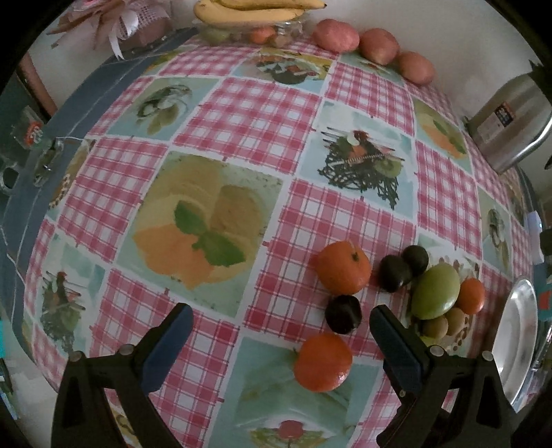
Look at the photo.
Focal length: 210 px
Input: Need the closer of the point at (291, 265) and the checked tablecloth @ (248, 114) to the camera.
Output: point at (291, 265)
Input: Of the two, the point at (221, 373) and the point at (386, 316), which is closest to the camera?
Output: point at (386, 316)
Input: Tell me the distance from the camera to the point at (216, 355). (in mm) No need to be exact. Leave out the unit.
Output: 130
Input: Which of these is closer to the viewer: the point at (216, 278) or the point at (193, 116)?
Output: point at (216, 278)
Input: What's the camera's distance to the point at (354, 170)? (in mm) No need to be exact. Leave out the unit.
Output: 177
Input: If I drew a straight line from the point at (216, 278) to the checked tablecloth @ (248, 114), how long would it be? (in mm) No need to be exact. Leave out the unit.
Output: 162
